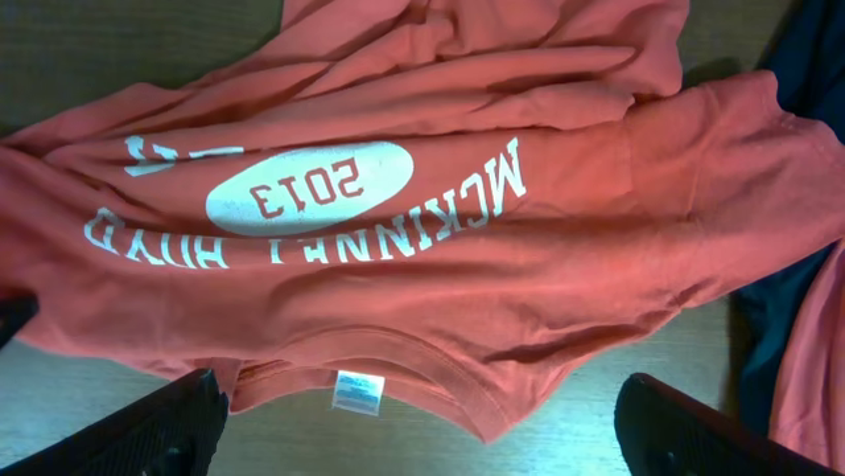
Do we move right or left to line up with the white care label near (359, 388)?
Left

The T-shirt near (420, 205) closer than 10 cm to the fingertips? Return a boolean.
False

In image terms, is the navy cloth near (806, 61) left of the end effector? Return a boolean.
False

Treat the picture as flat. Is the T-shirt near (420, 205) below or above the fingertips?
Above

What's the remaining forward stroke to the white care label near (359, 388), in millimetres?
166 mm

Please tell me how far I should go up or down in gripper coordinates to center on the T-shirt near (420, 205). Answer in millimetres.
Down by 33 mm

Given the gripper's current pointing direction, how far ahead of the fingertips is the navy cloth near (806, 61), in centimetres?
26.9 cm

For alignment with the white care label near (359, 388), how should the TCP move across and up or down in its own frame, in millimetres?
Left by 44 mm / down by 158 mm

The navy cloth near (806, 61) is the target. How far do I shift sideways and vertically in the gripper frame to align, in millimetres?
Right by 283 mm / up by 59 mm

